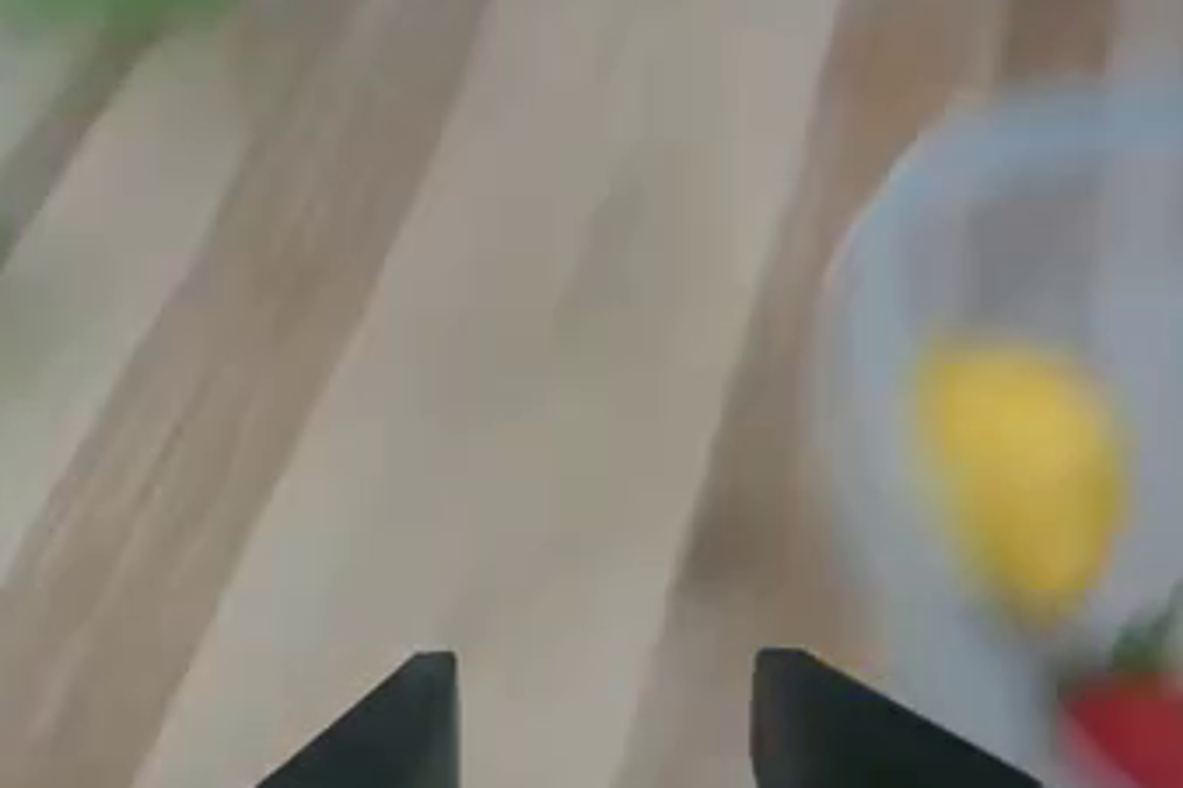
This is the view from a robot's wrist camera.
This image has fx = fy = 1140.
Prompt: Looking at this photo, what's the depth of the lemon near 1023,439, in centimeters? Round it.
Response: 20

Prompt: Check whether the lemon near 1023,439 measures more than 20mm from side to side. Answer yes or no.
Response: yes

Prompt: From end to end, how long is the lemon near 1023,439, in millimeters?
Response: 53

